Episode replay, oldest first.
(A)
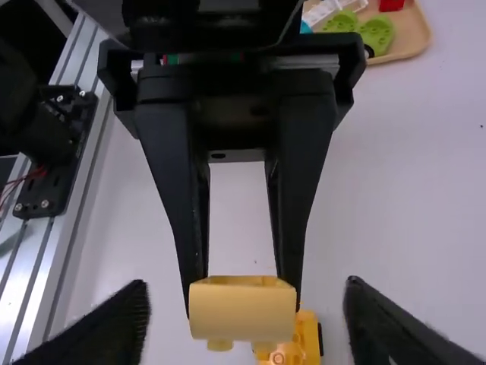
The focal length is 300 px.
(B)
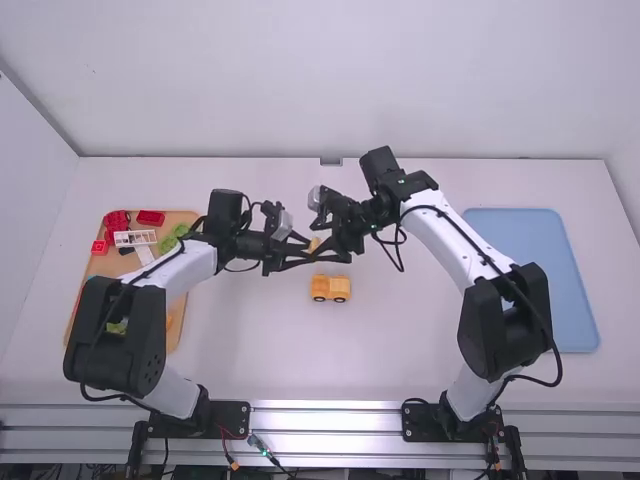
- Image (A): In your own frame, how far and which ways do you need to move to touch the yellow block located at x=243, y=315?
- 1 mm to the left, 0 mm down and 8 mm back to reach the yellow block located at x=243, y=315.
